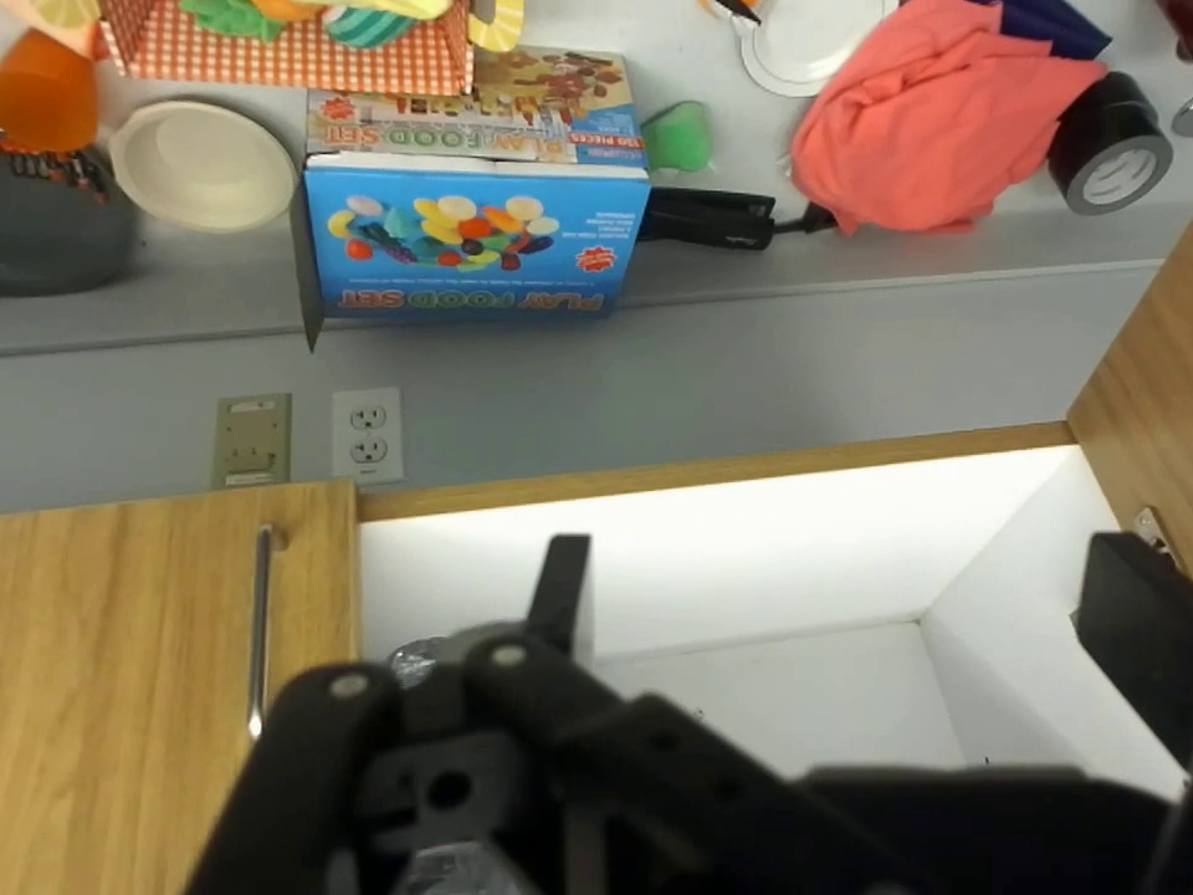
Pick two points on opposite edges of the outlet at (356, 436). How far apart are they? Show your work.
True size ≈ 6.6 cm
Edge pixels: (332, 438), (400, 435)
Apparent size = √((400 - 332)² + (438 - 435)²) = 68 px
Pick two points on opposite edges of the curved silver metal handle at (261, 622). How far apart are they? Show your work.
True size ≈ 9.6 cm
Edge pixels: (250, 735), (271, 524)
Apparent size = √((271 - 250)² + (735 - 524)²) = 212 px
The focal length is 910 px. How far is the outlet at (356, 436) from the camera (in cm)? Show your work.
Distance = focal length · true size / apparent size = 910 · 6.6 / 68 = 88.3 cm
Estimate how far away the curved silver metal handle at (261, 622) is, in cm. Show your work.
Distance = focal length · true size / apparent size = 910 · 9.6 / 212 = 41.2 cm
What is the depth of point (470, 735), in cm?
11.2
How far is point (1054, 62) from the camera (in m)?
0.908
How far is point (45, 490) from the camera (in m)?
0.855
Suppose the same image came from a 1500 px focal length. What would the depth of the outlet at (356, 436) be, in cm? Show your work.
Distance = focal length · true size / apparent size = 1500 · 6.6 / 68 = 145.6 cm
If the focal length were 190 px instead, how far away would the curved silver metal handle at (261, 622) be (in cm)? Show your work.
Distance = focal length · true size / apparent size = 190 · 9.6 / 212 = 8.6 cm
